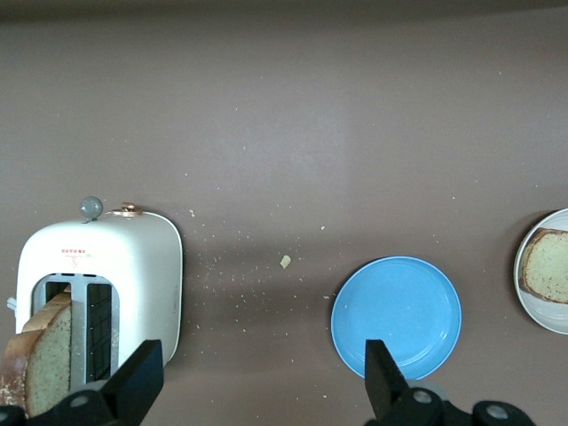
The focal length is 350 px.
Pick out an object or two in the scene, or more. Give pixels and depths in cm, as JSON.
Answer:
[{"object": "toaster", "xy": [123, 266], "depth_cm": 35.0}]

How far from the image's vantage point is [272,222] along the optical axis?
0.515 metres

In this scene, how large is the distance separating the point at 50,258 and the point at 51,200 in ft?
0.645

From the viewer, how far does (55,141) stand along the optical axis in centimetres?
49.1

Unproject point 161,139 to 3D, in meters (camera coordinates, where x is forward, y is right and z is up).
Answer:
(0.498, -0.181, 0.112)

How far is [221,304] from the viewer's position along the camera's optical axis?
0.522 metres

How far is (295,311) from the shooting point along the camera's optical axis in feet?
1.730

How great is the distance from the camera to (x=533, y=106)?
51.7 cm

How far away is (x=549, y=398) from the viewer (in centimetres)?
55.7

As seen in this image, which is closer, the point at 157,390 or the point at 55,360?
the point at 157,390

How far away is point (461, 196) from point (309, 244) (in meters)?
0.246

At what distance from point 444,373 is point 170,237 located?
0.473 meters

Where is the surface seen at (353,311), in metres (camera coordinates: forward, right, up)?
(0.524, 0.102, -0.144)

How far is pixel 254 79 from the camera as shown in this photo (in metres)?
0.497

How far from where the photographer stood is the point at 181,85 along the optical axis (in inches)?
19.40

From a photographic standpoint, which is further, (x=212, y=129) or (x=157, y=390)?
(x=212, y=129)

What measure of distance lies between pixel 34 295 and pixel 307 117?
0.399 m

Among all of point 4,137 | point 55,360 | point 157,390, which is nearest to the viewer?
point 157,390
